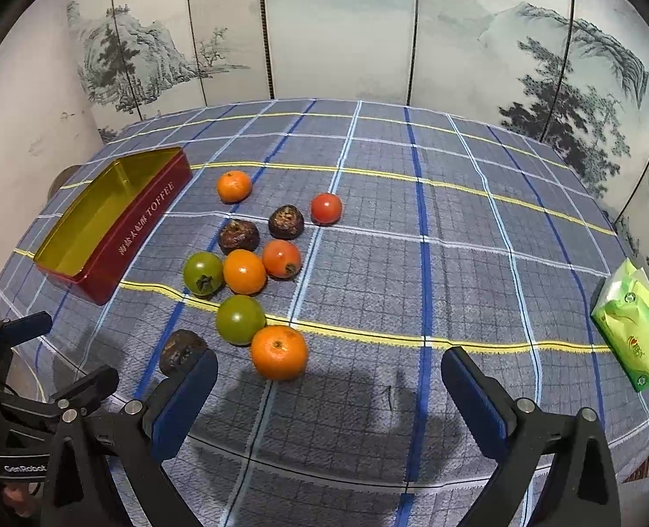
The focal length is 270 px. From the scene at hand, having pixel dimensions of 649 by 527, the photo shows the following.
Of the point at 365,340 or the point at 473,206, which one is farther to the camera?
the point at 473,206

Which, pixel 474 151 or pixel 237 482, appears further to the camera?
pixel 474 151

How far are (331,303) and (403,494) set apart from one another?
0.156 meters

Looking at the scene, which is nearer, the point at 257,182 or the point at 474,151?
the point at 257,182

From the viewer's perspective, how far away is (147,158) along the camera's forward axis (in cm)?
33.1

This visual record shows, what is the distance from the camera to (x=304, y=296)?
218 mm

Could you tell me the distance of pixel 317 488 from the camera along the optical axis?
125mm

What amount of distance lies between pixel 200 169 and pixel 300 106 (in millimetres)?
293

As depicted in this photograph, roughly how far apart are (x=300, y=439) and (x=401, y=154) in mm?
381

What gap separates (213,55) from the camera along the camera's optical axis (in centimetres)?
82.9

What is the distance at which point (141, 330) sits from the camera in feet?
0.640

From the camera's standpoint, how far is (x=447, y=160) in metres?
0.360

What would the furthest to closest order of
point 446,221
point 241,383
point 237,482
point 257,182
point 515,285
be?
point 257,182
point 446,221
point 515,285
point 241,383
point 237,482

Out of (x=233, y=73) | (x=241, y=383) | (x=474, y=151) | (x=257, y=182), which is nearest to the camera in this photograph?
(x=241, y=383)

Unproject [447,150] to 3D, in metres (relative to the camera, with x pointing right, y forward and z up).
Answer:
(0.204, 0.382, 0.189)

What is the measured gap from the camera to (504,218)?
0.908ft

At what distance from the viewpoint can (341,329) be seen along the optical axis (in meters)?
0.199

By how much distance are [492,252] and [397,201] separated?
121 mm

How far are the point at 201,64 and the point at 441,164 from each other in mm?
1222

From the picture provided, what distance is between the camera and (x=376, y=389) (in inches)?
6.60

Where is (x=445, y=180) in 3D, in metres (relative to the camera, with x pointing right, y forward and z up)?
(0.163, 0.323, 0.113)

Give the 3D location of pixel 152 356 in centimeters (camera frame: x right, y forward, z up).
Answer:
(-14.5, 18.1, -7.7)

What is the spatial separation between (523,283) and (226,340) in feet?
0.908
